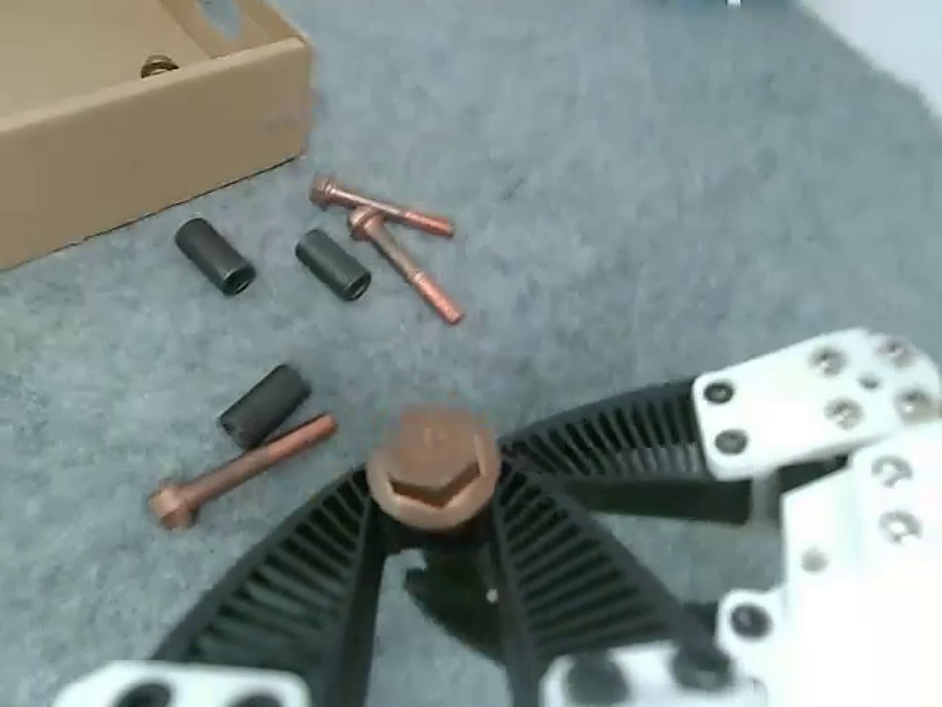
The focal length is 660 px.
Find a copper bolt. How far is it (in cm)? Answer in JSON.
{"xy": [174, 501], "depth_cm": 23.3}
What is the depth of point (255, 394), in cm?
26.2
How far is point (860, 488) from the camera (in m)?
0.10
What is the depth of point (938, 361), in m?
0.39
